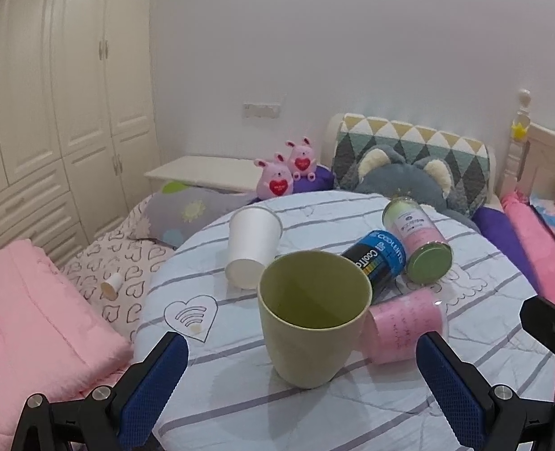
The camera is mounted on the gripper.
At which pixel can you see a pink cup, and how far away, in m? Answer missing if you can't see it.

<404, 325>, 0.202 m

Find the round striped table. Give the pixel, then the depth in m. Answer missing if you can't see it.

<306, 443>, 0.159 m

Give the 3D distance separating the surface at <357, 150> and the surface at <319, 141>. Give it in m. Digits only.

0.321

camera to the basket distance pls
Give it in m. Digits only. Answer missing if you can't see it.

missing

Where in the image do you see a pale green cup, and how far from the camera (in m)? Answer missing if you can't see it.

<313, 318>, 0.233 m

